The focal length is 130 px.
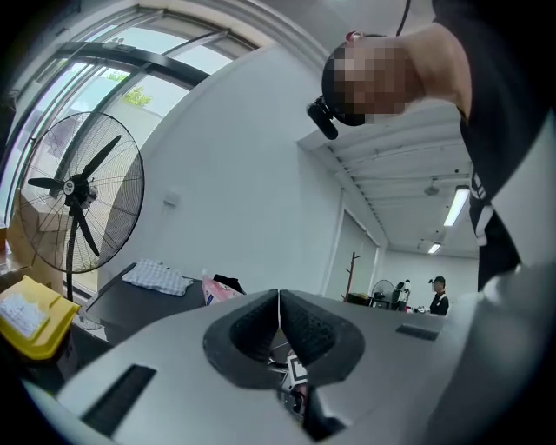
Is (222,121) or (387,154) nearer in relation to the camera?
(222,121)

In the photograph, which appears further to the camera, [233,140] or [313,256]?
[313,256]

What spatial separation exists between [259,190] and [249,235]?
44.2 centimetres

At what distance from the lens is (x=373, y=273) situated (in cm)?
395.1

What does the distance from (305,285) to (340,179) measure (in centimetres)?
179.7

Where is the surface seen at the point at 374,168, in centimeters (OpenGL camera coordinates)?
(157.9, 90.2, -177.1)

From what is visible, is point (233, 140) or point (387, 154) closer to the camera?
point (233, 140)

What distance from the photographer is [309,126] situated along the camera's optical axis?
1430mm

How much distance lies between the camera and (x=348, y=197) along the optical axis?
2.318 meters

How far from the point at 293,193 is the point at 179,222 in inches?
45.90

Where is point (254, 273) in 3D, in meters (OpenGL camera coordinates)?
(-0.238, -0.493, -1.229)

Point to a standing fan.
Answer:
(78,187)

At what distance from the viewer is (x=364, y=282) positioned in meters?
3.496

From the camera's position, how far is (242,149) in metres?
1.113

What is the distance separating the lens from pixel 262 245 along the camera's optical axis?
4.192ft

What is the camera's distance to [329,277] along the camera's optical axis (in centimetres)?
204.4

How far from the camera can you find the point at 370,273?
3.780 metres

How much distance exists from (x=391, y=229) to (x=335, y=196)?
2.999 m
